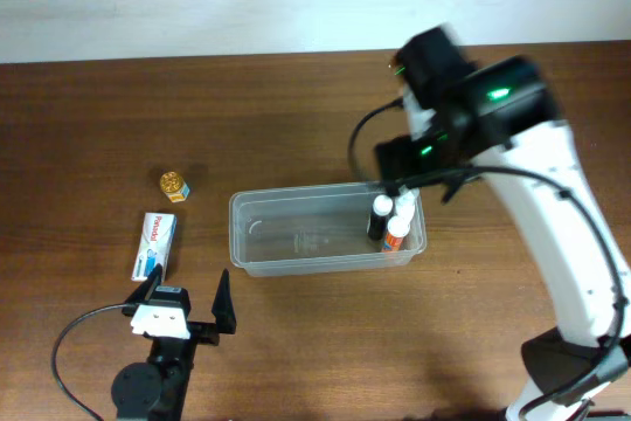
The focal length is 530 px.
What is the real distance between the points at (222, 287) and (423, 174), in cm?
31.7
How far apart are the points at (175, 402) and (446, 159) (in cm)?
44.1
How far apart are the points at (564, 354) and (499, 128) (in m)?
0.194
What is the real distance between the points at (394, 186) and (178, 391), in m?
0.370
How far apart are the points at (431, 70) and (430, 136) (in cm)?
8.2
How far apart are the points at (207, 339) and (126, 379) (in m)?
0.134
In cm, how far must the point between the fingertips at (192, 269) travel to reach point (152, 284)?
6.1
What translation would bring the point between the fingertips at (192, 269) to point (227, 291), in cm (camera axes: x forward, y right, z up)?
-1.1, 5.2, -3.0
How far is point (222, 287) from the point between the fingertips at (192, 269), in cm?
6.5
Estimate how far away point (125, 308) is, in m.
0.707
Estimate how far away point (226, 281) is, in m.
0.755
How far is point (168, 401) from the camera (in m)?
0.624
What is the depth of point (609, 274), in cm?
42.5
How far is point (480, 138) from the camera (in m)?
0.446
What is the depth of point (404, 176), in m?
0.604
